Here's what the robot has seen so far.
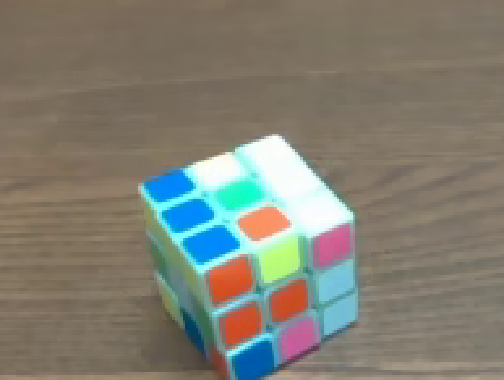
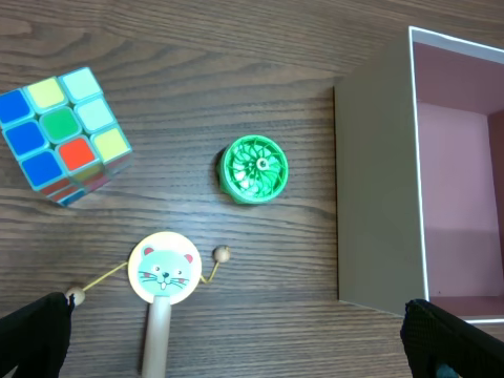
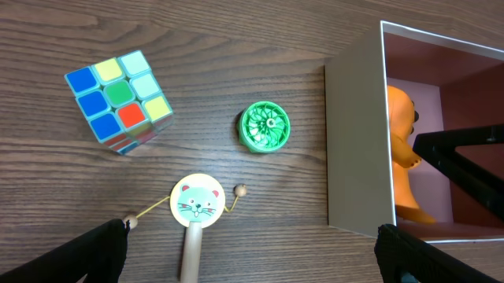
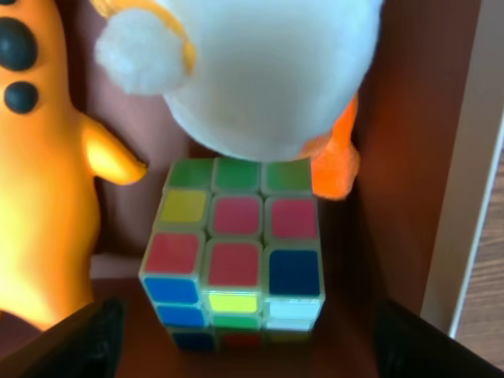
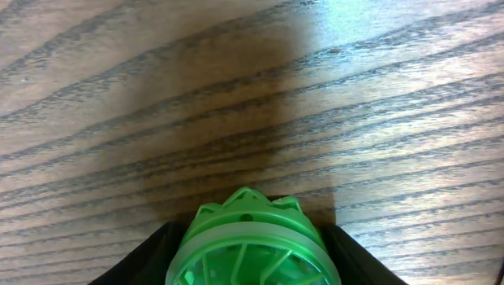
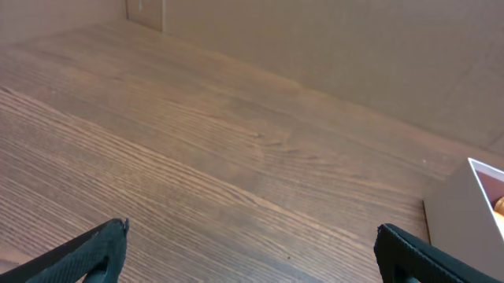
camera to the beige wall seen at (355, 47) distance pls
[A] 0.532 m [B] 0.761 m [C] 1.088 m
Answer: [A]
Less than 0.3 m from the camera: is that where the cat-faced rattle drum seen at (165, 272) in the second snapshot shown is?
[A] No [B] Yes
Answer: [B]
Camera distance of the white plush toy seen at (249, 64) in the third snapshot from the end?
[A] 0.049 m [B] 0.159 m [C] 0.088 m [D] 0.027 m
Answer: [C]
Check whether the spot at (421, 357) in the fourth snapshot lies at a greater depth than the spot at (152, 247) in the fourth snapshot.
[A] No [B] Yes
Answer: [A]
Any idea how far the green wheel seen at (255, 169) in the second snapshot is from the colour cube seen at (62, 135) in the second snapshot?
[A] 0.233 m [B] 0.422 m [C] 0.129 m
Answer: [C]
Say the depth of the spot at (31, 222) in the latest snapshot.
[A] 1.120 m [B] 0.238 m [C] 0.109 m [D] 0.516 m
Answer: [B]
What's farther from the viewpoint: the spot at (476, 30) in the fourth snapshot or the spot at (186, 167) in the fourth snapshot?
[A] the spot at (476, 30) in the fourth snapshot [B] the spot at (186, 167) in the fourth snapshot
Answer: [B]
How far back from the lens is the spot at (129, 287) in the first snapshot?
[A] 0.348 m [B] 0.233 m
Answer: [A]
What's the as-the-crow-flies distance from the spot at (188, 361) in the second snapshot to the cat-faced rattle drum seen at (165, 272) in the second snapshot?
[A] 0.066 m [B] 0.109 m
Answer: [A]
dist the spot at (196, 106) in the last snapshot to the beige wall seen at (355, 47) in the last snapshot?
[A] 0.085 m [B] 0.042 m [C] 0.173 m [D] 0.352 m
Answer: [D]
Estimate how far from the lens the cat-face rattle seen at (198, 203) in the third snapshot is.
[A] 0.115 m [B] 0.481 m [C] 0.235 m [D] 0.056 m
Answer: [C]
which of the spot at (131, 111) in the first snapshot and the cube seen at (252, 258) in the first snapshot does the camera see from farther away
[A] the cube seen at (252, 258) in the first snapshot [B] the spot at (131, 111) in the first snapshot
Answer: [B]
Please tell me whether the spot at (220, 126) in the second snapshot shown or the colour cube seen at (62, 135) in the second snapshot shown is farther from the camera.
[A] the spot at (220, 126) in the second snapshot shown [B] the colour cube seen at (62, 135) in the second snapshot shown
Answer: [A]
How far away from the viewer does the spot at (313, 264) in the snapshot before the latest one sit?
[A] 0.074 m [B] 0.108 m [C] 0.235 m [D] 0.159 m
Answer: [A]
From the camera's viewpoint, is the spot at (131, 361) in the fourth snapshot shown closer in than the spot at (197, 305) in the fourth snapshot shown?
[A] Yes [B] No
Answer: [B]
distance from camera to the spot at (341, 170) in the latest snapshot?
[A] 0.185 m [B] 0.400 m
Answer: [B]
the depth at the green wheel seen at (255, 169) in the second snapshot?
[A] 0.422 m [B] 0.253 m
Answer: [B]
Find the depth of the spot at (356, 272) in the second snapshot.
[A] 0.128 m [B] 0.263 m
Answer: [B]
